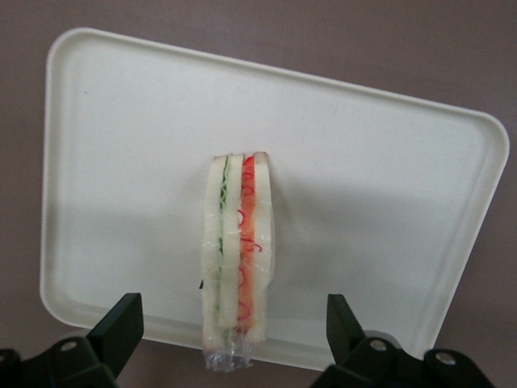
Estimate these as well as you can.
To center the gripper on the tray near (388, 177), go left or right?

right

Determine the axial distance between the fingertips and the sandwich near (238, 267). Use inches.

1.7

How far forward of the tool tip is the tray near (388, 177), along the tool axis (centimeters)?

11.8

